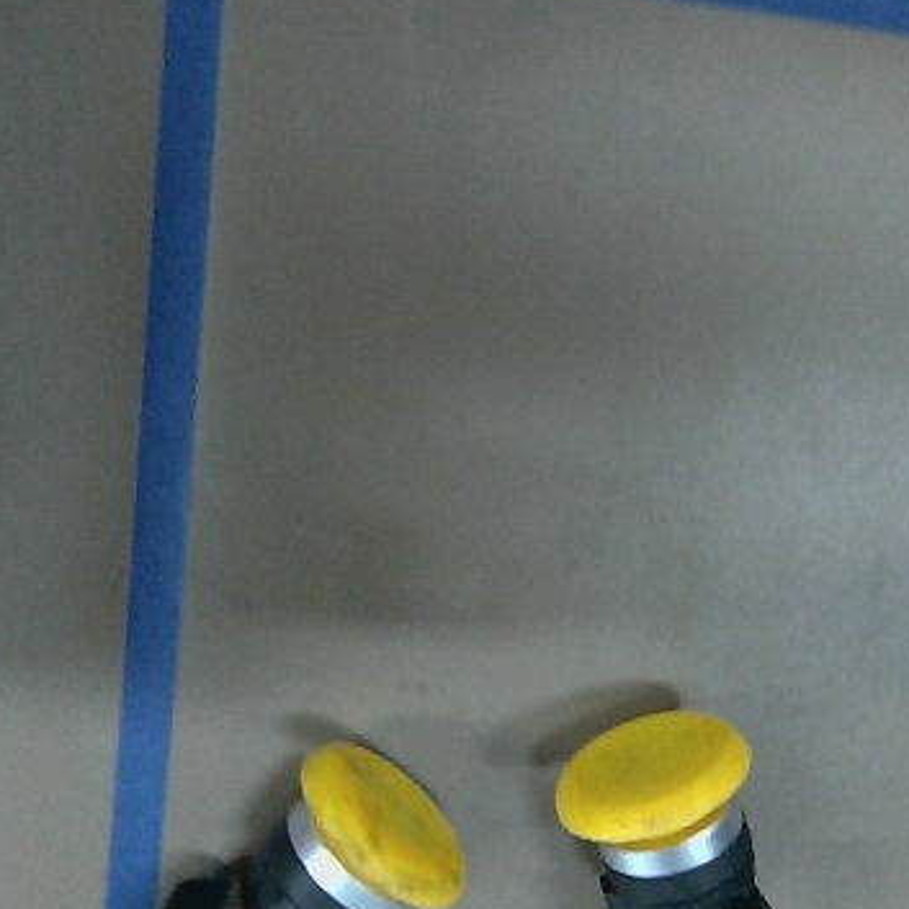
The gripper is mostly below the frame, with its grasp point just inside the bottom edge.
tool tip to the yellow button seen at (377,820):
66 mm.
